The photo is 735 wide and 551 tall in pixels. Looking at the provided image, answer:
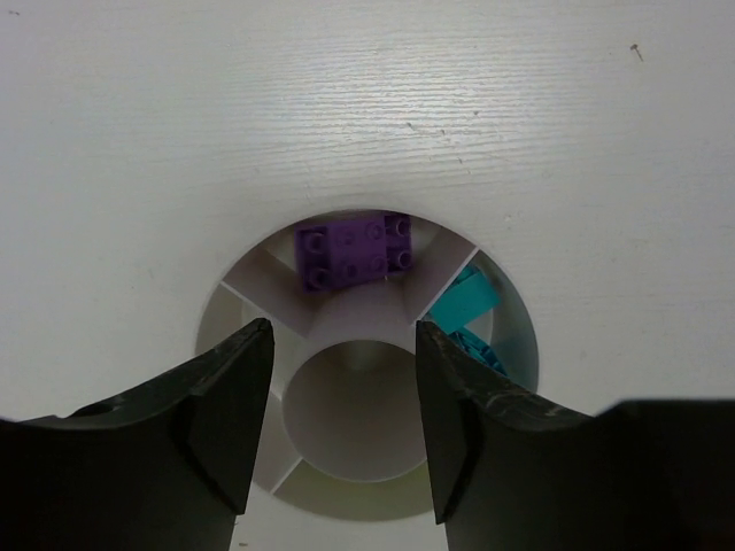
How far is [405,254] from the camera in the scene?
0.753ft

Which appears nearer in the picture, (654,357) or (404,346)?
(404,346)

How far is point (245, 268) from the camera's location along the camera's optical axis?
196 mm

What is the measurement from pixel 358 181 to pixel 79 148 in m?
0.165

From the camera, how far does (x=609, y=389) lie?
291 mm

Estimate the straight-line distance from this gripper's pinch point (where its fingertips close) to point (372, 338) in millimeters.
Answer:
14

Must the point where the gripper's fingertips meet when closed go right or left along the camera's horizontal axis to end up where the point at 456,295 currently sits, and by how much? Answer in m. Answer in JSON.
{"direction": "right", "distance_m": 0.051}

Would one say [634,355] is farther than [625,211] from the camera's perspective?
Yes

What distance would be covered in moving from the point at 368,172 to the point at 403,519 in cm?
18.2

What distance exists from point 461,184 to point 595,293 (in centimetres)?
10.8

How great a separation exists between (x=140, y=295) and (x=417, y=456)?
20.4cm

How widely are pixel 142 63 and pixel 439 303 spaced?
208 mm

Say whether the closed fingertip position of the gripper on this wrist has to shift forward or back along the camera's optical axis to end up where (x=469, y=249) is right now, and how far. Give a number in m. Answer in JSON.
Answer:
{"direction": "forward", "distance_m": 0.027}

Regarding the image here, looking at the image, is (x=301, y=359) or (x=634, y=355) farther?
(x=634, y=355)

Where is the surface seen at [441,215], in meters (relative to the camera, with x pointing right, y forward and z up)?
(0.049, 0.265, 0.038)

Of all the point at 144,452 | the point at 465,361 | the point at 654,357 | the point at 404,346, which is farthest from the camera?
the point at 654,357

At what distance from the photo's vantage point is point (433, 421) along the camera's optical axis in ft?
0.354

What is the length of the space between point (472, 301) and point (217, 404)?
0.475ft

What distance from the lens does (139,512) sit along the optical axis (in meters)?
0.065

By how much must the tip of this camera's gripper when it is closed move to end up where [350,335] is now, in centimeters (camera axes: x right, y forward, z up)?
(0.2, 0.9, -0.3)

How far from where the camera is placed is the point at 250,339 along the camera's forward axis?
0.123 metres

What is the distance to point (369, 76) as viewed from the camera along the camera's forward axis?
0.807 ft

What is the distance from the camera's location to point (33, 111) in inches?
10.10

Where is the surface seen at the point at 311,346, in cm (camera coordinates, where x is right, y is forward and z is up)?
(-1.8, 16.8, -2.5)

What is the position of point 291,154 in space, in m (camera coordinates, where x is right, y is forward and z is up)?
(-0.039, 0.259, 0.072)

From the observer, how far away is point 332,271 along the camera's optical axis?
22.8cm

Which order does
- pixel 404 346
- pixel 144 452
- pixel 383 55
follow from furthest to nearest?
pixel 383 55 → pixel 404 346 → pixel 144 452
